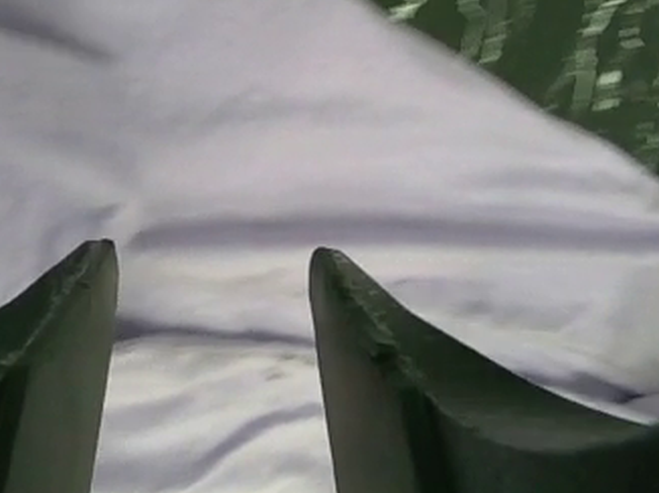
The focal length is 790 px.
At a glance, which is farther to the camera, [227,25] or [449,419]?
[227,25]

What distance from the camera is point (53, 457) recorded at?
9.2cm

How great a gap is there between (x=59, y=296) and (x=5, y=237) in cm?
13.4

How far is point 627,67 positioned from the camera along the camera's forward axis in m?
0.374

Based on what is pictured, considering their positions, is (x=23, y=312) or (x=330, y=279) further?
(x=330, y=279)

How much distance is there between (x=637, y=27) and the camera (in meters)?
0.366

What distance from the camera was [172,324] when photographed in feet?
0.930

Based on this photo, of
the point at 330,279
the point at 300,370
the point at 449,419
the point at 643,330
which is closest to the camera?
the point at 449,419

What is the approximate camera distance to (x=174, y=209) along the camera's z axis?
0.854 feet

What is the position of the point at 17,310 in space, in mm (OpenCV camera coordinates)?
(-43, 9, 104)

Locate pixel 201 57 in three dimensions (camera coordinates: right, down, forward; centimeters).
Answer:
(-4.0, -5.9, 24.2)

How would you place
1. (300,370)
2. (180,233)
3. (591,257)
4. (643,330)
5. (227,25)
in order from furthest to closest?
(643,330) → (591,257) → (300,370) → (180,233) → (227,25)

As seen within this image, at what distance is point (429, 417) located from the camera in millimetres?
77

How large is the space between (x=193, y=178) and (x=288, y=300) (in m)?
0.070

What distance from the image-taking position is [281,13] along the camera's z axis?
0.252 meters

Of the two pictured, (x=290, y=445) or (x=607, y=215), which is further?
(x=607, y=215)

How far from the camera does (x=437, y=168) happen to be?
1.059 ft

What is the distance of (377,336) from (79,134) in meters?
0.157

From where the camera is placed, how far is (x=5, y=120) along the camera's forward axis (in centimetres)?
21.4

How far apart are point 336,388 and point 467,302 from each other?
0.251m

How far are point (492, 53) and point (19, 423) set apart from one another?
0.918 feet

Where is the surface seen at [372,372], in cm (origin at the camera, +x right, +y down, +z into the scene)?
(0.5, 1.4, 9.2)

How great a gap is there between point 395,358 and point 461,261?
26.1cm
